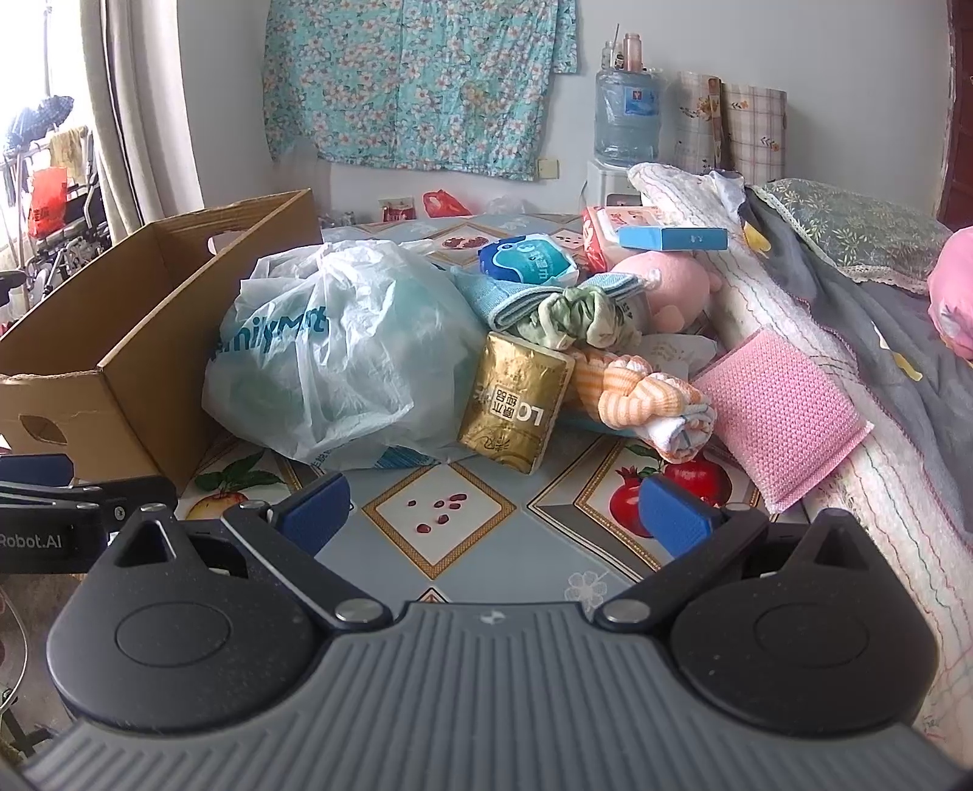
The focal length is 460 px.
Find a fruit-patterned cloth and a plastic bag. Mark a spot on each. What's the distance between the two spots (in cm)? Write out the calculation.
Fruit-patterned cloth: at (619, 391), depth ≈ 26.7 cm
Plastic bag: at (349, 350), depth ≈ 27.7 cm
Offset across the image ≈ 16.8 cm
Depth offset = 27.7 − 26.7 = 1.0 cm
Distance = √(offset across the image² + depth offset²) = √(16.8² + 1.0²) = 16.8 cm
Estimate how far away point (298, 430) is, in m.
0.28
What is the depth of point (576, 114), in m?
1.69
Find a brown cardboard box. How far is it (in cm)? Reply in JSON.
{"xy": [103, 369], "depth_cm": 19.5}
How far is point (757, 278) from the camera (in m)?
0.39
